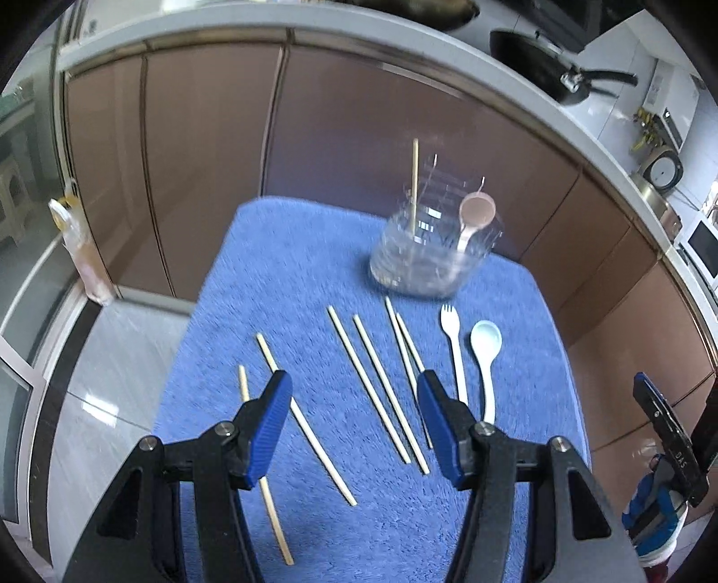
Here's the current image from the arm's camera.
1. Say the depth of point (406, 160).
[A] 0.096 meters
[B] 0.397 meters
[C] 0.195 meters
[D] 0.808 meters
B
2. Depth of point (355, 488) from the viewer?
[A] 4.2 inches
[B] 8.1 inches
B
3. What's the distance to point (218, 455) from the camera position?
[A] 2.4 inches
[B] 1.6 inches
A
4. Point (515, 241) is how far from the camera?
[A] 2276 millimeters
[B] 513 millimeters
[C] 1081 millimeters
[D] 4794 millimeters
B
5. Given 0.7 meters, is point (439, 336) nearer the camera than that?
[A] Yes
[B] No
A
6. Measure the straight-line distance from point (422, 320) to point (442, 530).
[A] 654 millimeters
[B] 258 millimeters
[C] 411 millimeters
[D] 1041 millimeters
B
